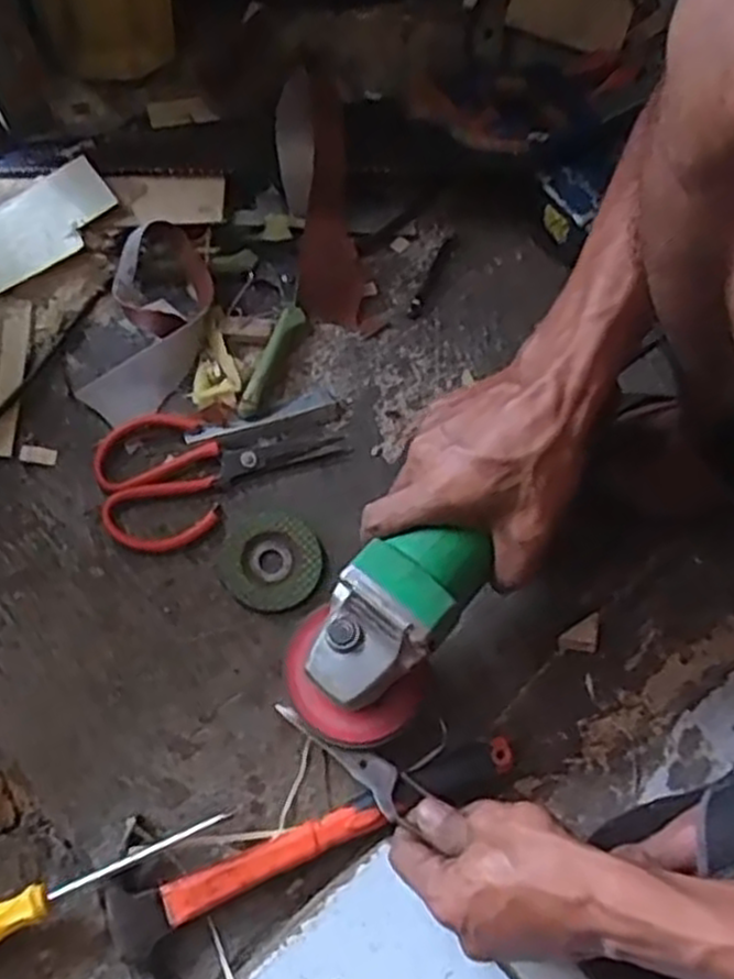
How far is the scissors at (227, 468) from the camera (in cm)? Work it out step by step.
Edges: (98, 486), (346, 446)
Actual span across the line of sight ~ 17.9 cm
Span in the image = sqrt((346 - 98)**2 + (486 - 446)**2) = 251 px
Focal length ~ 820 px
Distance from the camera = focal length * actual span / span in the image = 820 * 17.9 / 251 = 58.5 cm
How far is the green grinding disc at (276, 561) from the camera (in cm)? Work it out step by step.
Edges: (216, 561), (324, 561)
Actual span across the line of sight ~ 7.4 cm
Span in the image = 324 - 216 = 108 px
Distance from the camera = focal length * actual span / span in the image = 820 * 7.4 / 108 = 56.2 cm
